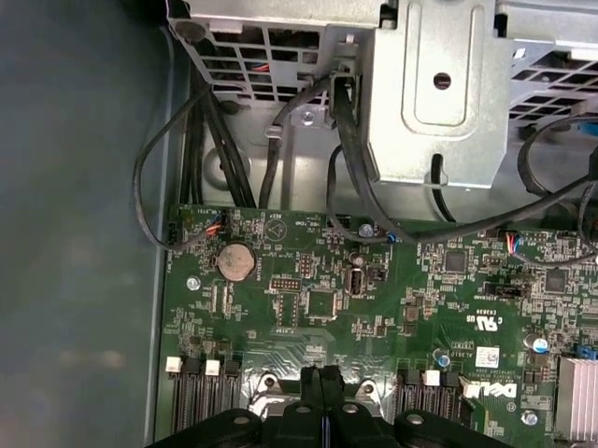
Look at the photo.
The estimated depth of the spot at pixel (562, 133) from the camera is 0.22 meters.
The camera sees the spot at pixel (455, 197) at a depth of 0.22 meters.
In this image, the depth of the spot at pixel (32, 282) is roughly 0.10 meters.
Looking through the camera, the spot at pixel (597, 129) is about 0.20 meters away.
